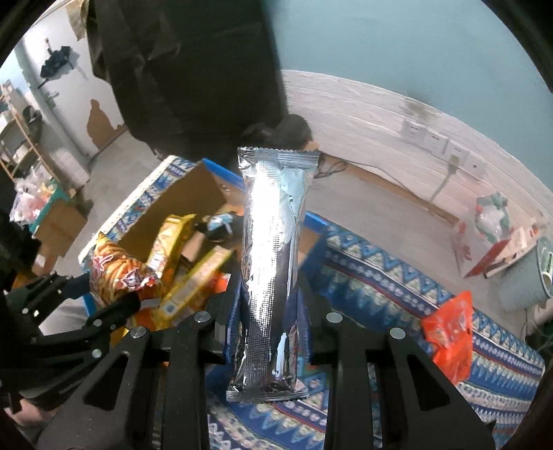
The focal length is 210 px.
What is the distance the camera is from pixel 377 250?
288 millimetres

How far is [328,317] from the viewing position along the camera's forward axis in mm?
76

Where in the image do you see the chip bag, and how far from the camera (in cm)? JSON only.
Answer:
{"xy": [118, 273], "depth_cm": 13.7}

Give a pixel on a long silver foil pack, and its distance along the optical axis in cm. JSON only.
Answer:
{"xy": [271, 263], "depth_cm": 10.0}

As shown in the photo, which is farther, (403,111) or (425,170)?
(425,170)

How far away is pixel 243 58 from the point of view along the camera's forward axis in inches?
22.32

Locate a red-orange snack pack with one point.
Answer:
[449,332]

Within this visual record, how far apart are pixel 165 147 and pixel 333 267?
72.2 centimetres

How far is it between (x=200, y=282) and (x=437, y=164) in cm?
81.9

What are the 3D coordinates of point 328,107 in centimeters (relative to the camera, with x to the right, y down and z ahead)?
(24.0, -46.2, 73.7)

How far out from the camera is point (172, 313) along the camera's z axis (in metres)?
0.223

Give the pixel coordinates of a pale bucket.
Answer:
(539, 277)

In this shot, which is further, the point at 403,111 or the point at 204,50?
the point at 403,111

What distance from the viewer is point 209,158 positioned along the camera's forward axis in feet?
2.418

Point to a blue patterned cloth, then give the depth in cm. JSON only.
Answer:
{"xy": [380, 277], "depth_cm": 26.8}

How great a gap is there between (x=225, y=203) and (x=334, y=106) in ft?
2.026

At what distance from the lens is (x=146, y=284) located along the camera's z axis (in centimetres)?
14.3

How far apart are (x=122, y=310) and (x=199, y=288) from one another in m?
0.133

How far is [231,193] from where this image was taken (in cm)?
35.6

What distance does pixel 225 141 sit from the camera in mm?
741

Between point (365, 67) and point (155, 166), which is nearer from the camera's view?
point (365, 67)

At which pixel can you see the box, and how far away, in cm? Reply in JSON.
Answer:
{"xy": [166, 208], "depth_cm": 31.6}

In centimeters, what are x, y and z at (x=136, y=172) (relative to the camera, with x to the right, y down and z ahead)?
(-93.9, -36.7, 128.5)
